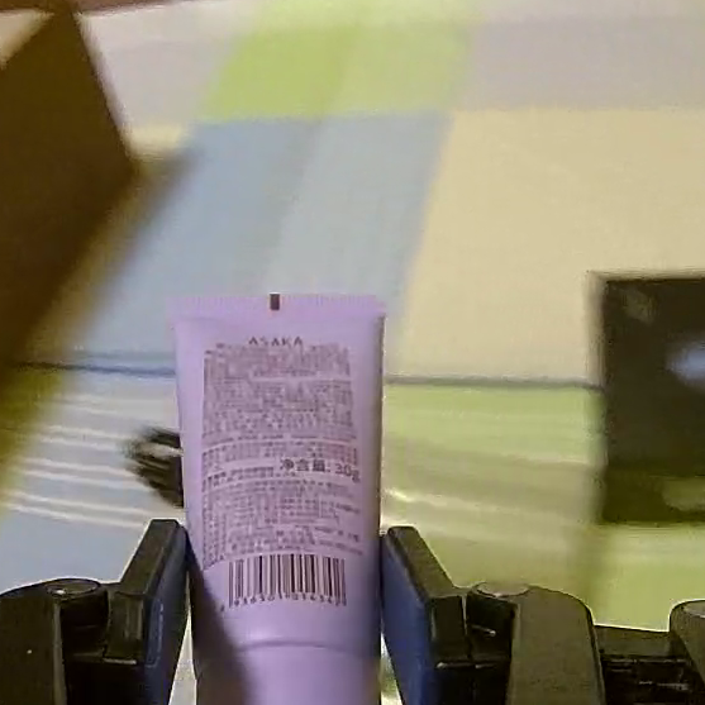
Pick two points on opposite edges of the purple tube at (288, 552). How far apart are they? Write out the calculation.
True size ≈ 2.6 cm
Edges: (194, 552), (379, 552)
Size in pixels = 379 − 194 = 185 px
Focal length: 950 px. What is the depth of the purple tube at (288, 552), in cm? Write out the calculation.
Distance from the camera = focal length × true size ÷ size in pixels = 950 × 2.6 ÷ 185 = 13.4 cm
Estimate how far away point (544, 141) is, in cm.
44.6
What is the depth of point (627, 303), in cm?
31.2
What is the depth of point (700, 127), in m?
0.43
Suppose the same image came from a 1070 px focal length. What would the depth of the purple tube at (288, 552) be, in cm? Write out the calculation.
Distance from the camera = focal length × true size ÷ size in pixels = 1070 × 2.6 ÷ 185 = 15.0 cm
